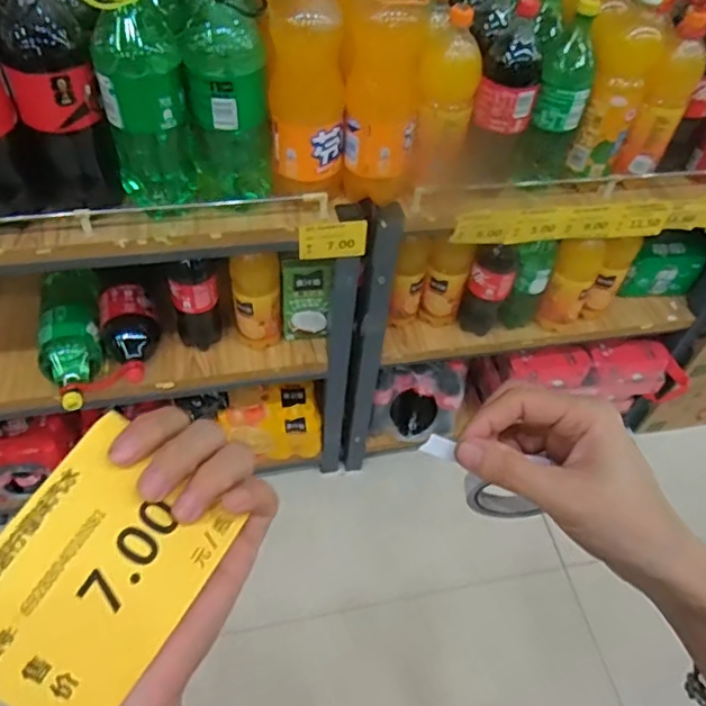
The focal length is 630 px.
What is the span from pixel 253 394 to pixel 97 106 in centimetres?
71.2

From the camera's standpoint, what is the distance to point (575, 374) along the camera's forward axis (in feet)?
4.751

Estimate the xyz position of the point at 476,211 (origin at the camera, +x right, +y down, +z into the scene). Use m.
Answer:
(0.198, -0.227, 0.995)

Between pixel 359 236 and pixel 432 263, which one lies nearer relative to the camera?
pixel 359 236

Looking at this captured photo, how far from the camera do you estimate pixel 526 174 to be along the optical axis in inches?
39.68

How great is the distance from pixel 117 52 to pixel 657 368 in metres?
1.337

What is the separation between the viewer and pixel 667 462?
190.5cm

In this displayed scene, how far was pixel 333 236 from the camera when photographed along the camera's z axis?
0.971 m

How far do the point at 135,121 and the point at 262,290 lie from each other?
0.379 meters

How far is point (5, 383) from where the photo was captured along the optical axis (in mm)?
1173

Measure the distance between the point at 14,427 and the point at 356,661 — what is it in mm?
917

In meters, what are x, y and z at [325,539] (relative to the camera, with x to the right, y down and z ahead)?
(-0.068, 0.463, 1.582)

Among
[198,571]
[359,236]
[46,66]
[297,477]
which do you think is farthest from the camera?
[297,477]

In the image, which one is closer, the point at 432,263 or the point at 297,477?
the point at 432,263

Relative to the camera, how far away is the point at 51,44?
2.443ft

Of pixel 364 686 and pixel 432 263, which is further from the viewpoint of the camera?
pixel 364 686

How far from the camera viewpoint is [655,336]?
4.797 ft

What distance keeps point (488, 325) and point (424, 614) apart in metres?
0.679

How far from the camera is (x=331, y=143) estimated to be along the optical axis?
0.886m

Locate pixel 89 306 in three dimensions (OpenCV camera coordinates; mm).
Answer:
(-522, -93, 1244)

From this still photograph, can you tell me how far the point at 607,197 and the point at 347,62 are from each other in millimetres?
509

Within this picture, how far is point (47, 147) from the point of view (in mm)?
829

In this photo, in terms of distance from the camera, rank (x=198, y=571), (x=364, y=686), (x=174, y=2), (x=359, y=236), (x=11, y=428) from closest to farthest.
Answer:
1. (x=198, y=571)
2. (x=174, y=2)
3. (x=359, y=236)
4. (x=11, y=428)
5. (x=364, y=686)
